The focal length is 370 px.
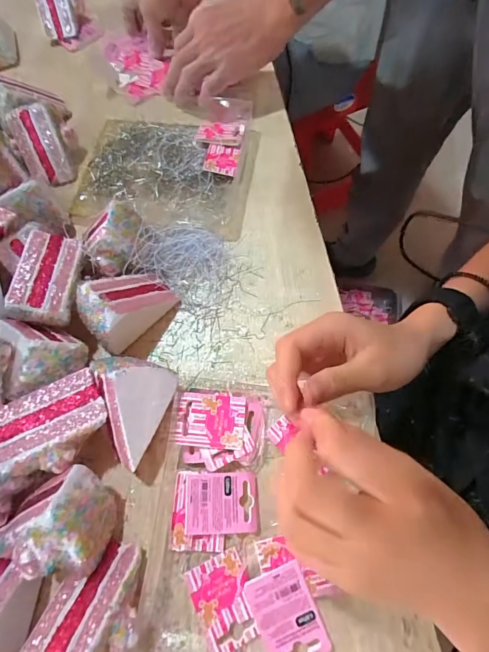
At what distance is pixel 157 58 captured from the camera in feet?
1.71

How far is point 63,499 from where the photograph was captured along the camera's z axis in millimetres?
270

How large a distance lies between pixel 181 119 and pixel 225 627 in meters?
0.54

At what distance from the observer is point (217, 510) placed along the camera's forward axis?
0.30 metres

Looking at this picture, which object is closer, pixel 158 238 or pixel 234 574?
pixel 234 574

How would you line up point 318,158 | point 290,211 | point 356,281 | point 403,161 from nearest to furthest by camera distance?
point 290,211
point 403,161
point 356,281
point 318,158

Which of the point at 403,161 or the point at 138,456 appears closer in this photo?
the point at 138,456

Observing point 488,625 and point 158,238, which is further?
point 158,238

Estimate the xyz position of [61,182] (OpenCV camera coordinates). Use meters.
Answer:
(-0.226, -0.178, 0.452)

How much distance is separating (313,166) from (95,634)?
4.485ft

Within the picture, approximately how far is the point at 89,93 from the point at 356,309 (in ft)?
2.75

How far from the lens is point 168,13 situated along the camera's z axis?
47.1 centimetres

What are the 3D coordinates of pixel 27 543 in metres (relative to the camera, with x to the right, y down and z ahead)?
(-0.153, 0.153, 0.266)

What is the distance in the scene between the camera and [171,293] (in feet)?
1.26

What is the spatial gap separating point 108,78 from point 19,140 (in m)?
0.17

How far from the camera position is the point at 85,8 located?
548 millimetres

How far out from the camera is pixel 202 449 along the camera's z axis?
32.2cm

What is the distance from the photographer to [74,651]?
9.55 inches

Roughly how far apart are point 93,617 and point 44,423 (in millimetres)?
137

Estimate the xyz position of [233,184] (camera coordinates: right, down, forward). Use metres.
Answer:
(-0.013, -0.169, 0.439)

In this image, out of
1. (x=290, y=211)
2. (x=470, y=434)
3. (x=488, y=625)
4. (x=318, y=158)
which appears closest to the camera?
(x=488, y=625)

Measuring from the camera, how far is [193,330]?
38.0 cm

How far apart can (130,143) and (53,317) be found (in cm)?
26.0
